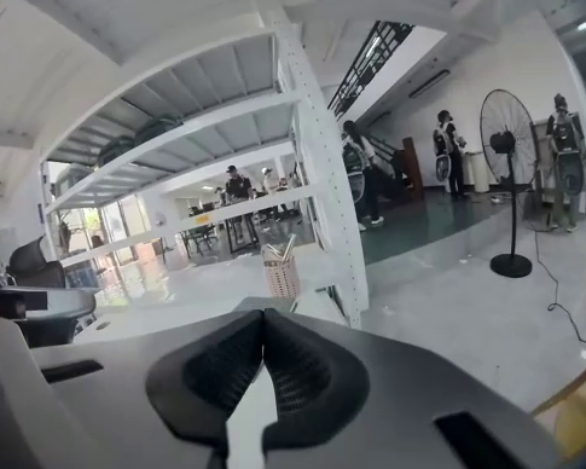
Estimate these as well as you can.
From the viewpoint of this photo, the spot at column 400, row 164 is 4.00 m away.
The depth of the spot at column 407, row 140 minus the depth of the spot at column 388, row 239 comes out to 1.30 m.
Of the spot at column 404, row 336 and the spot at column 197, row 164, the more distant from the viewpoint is the spot at column 197, row 164.
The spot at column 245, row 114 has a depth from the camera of 0.71 m.
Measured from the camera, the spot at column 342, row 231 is 0.84 m away.
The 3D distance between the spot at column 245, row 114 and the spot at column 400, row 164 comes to 4.46 m.
